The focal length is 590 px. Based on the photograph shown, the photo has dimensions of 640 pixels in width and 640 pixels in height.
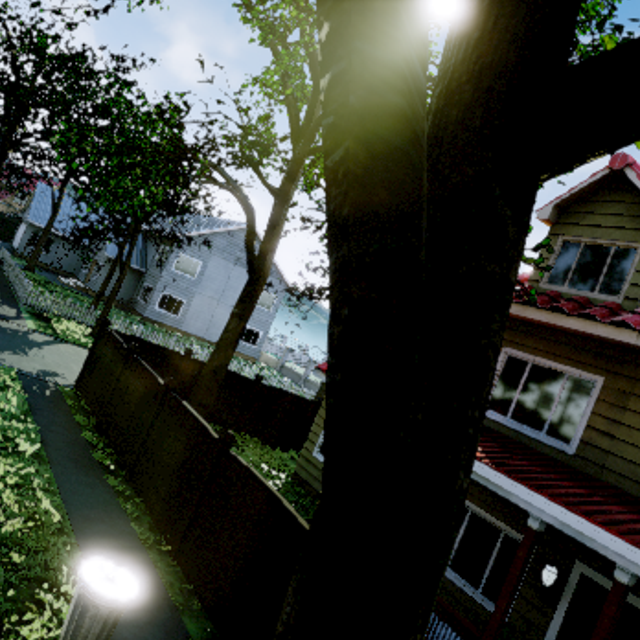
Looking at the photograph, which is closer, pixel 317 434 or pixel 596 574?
pixel 596 574

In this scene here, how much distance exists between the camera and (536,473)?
9.94 metres

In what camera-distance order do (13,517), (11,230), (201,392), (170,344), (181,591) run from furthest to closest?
(11,230) → (170,344) → (201,392) → (181,591) → (13,517)

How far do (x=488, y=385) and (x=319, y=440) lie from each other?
49.4ft

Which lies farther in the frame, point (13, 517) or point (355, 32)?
point (13, 517)

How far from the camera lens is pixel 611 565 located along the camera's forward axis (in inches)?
397

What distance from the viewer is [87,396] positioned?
15725 mm

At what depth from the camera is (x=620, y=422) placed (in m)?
10.6

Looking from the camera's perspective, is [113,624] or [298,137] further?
[298,137]

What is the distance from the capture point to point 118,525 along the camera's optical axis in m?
10.0

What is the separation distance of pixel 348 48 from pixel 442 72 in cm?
82

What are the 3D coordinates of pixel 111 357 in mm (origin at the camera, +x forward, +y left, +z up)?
(15269, 5663, -1003)

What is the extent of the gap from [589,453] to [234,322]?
30.7 ft

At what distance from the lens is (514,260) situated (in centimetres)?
230

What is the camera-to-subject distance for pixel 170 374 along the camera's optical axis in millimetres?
18190

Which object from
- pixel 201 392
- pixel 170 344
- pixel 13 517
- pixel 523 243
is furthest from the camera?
pixel 170 344

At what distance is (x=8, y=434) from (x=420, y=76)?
39.5 ft

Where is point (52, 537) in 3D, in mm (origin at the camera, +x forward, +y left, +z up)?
(8141, 3831, -3087)

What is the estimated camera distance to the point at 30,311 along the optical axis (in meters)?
25.6

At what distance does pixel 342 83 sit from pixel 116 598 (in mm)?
6306

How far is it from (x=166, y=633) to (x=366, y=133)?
8.00 metres

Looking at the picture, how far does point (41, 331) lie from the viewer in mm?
22629

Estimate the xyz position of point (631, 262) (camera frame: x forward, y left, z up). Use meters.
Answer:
(11.34, -5.29, 1.09)
